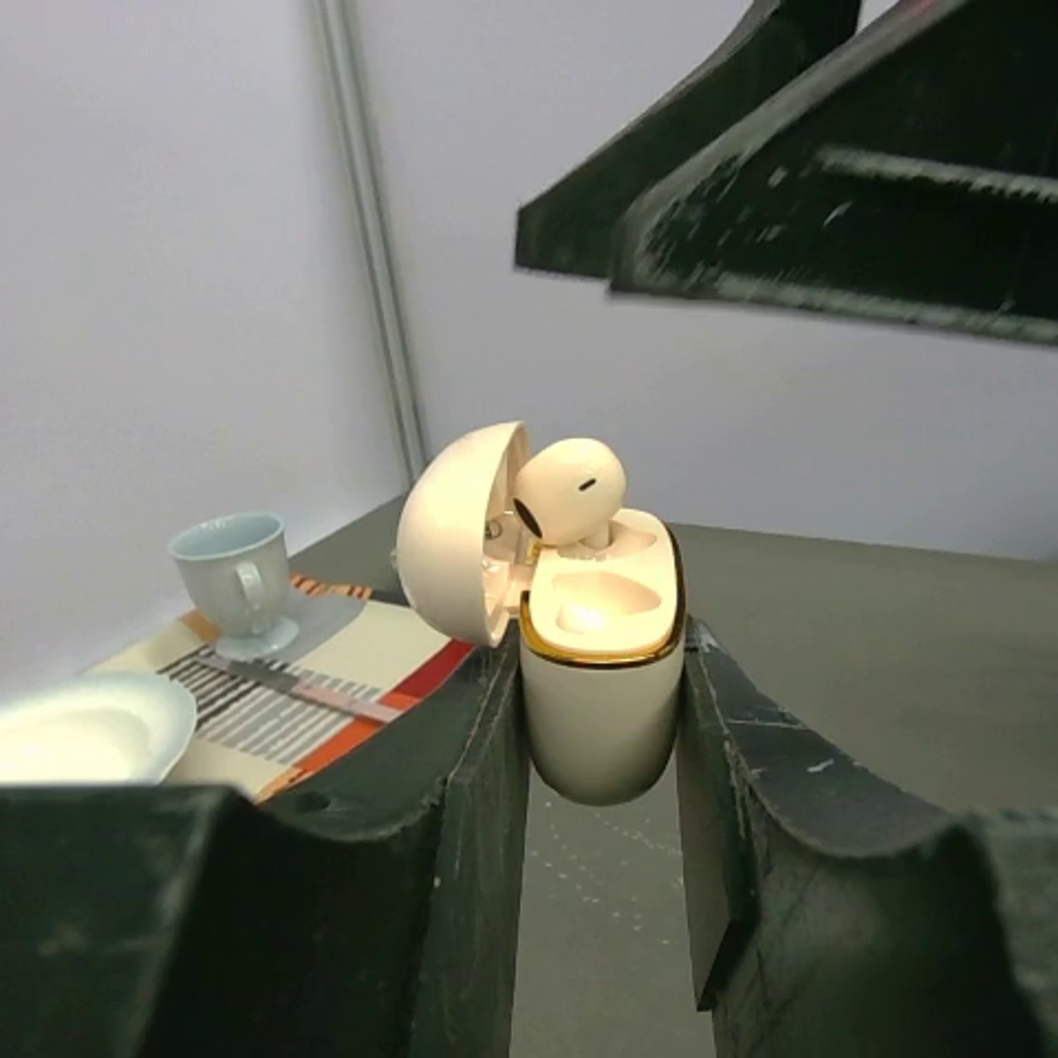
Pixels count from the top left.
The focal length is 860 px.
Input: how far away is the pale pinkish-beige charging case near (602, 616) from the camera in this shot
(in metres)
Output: about 0.119 metres
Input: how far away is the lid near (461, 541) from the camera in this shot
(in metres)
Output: about 0.113 metres
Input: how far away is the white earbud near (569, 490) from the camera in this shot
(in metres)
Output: about 0.132 metres
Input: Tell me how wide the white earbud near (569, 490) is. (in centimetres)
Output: about 1.7 centimetres
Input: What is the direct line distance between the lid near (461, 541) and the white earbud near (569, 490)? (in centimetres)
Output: about 2.5 centimetres
